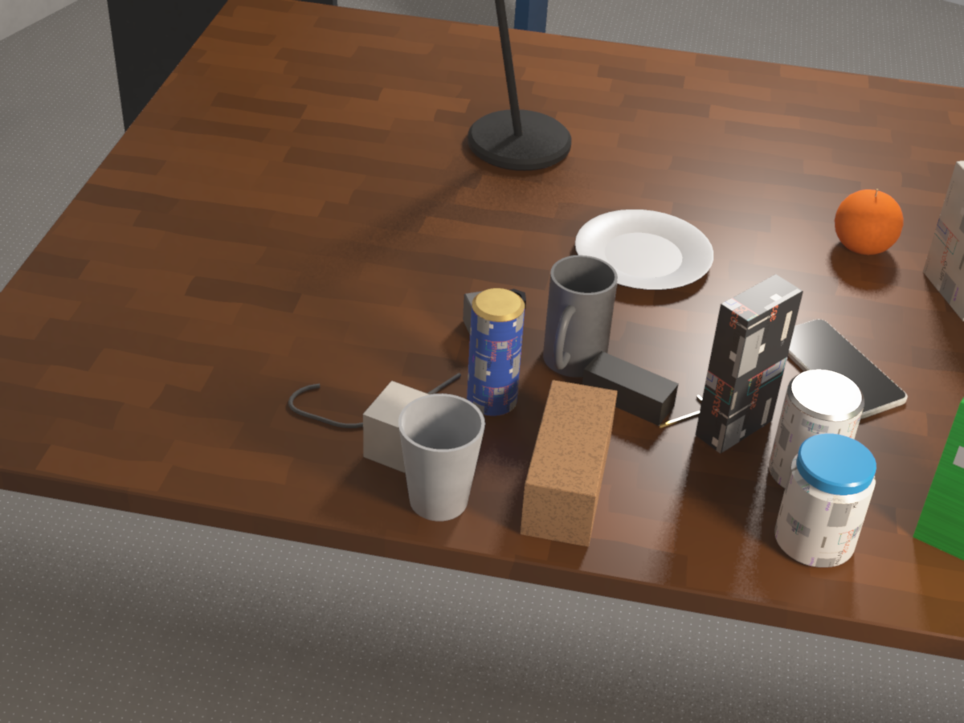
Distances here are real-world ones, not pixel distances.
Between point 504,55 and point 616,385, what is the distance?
0.526 meters

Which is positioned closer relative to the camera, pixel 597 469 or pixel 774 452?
pixel 597 469

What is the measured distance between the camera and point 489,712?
226.0 centimetres

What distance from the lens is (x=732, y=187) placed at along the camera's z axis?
1.826 meters

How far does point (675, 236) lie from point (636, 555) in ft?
1.748

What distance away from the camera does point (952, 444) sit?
1.268 metres

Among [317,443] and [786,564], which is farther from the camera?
[317,443]

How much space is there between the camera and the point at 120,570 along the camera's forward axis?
8.058 ft

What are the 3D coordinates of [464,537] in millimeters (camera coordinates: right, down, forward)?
(-16, 168, 1324)

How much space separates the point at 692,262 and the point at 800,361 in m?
0.204

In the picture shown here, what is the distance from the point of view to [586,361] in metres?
1.502

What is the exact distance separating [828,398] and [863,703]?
45.21 inches

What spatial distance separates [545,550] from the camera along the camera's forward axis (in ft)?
4.318

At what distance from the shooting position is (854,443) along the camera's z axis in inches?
50.64

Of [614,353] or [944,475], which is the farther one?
[614,353]

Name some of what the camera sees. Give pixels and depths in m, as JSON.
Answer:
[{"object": "box", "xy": [747, 361], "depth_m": 1.362}, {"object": "cup", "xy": [437, 469], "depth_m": 1.283}]

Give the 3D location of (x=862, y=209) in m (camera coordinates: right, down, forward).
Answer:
(0.458, -0.183, 1.674)

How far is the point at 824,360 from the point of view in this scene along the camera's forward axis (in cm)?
154.3
